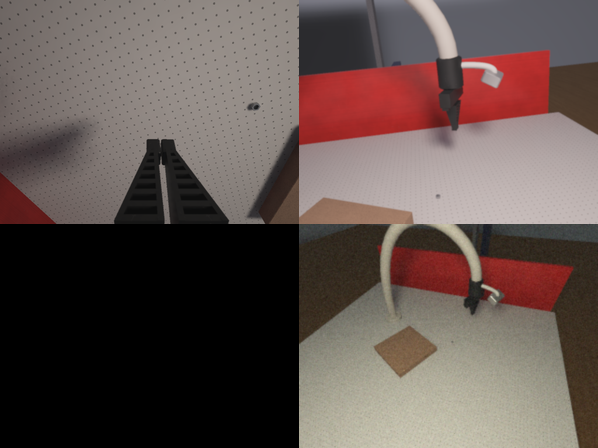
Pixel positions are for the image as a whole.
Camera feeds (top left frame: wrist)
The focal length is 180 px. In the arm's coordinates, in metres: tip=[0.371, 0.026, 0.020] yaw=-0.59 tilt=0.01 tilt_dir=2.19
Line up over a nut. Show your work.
Nut: at (256, 107)
Where the gripper would land: (155, 96)
Gap right in the picture ≈ 0.135 m
Gap up in the picture ≈ -0.013 m
Picture right, in the arm's axes = (cos(yaw), sin(yaw)) = (cos(-0.59), sin(-0.59)) = (0.831, -0.556)
Picture up, in the arm's axes = (-sin(yaw), cos(yaw)) = (0.556, 0.831)
Move = gap right × picture right + gap up × picture up = 0.135 × (0.831, -0.556) + (-0.013) × (0.556, 0.831) = (0.105, -0.086) m
Goal = tip + move = (0.371, 0.026) + (0.105, -0.086) = (0.476, -0.060) m
Length of the move = √(0.105² + (-0.086)²) = 0.136 m
Lined up to begin with (within 0.02 m)? 0.136 ≥ 0.02, so no
